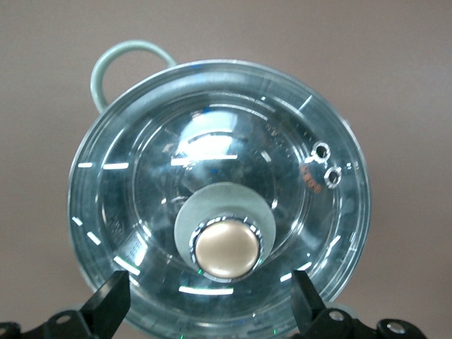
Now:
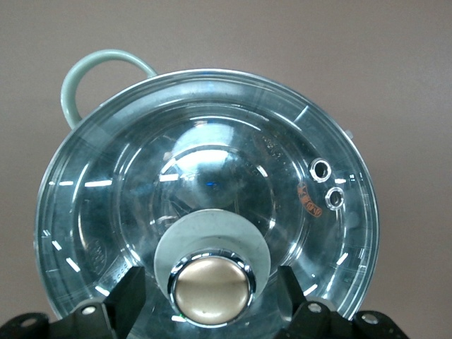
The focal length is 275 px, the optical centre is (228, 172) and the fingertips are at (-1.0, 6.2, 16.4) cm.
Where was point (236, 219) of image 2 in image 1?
[247, 192]
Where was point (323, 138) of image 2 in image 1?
[323, 125]
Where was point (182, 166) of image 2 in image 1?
[192, 150]
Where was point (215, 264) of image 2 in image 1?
[231, 227]
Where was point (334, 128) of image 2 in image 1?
[334, 116]
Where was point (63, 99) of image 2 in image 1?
[92, 84]
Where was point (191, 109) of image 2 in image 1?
[203, 97]
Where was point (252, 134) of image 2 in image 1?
[258, 122]
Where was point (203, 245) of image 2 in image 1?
[219, 211]
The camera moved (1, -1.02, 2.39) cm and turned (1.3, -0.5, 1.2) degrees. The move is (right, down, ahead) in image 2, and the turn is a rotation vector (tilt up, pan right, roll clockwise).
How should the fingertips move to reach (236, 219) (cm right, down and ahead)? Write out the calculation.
Same point in image 1: (247, 192)
Lens distortion: small
Without the rotation = (247, 192) rotated by (-1.3, 0.5, -1.2) degrees = (250, 198)
Parallax in y = 198 − 219 = -21 px
Pixels from centre = 198 − 172 = 26 px
Depth = (focal length × move down − pixels from centre × move ahead) / parallax = (275 × (-1.02) − 26 × 2.39) / (-21) = (-280.5 − 62.14) / (-21) = -342.64 / (-21) = 16.3 cm
Right of the camera = (x − centre x) × depth / focal length = (236 − 228) × 16.3 / 275 = 0.5 cm
Down from the camera = (y − centre y) × depth / focal length = (219 − 172) × 16.3 / 275 = 2.8 cm
Offset = (right, down, depth) − fingertips = (0.5, 2.8, 16.3) − (-1.0, 6.2, 16.4) = (1.5, -3.4, -0.1) cm
Would closing now pinch that exact spot? no
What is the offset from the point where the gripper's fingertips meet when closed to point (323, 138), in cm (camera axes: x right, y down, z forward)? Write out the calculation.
Same point in image 1: (323, 125)
Lens distortion: small, but the parallax is too slight for a reliable depth
Depth by eye ≈ 19.3 cm
Right of the camera = (x − centre x) × depth / focal length = (323 − 228) × 19.3 / 275 = 6.7 cm
Down from the camera = (y − centre y) × depth / focal length = (138 − 172) × 19.3 / 275 = -2.4 cm
Offset = (right, down, depth) − fingertips = (6.7, -2.4, 19.3) − (-1.0, 6.2, 16.4) = (7.7, -8.6, 2.9) cm
Would closing now pinch that exact spot? no
